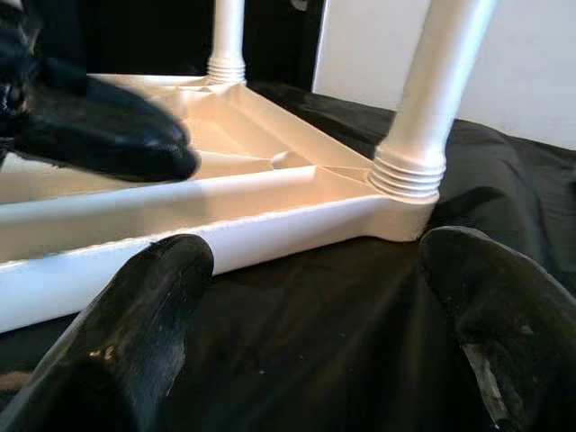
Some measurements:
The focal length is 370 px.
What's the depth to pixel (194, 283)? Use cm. 8.6 cm.
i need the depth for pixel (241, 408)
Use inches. 5.1 in.
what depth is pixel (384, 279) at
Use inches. 8.2 in.
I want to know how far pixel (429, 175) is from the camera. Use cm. 22.7 cm.
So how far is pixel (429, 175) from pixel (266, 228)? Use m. 0.112 m.
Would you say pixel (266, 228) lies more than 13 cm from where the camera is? Yes.
